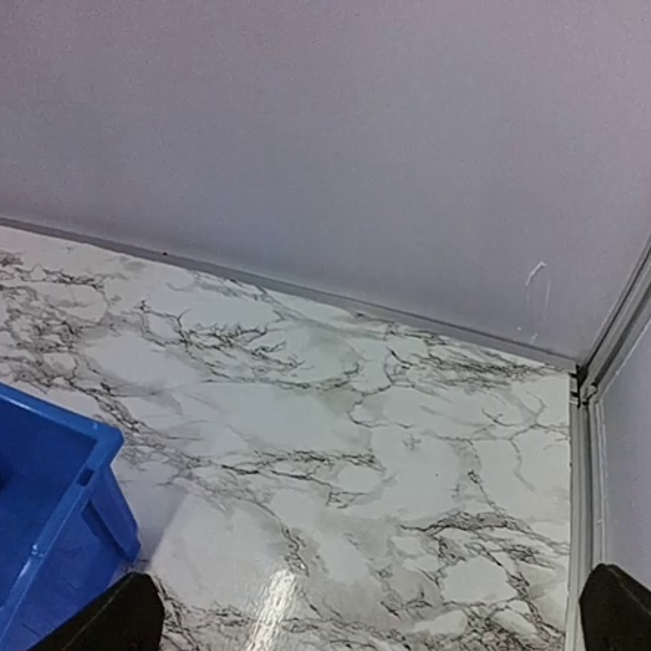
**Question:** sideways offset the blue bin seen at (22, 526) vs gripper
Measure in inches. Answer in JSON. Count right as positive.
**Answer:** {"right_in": -10.5}

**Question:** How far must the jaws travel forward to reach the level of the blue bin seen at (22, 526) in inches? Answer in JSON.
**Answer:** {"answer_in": 6.3}

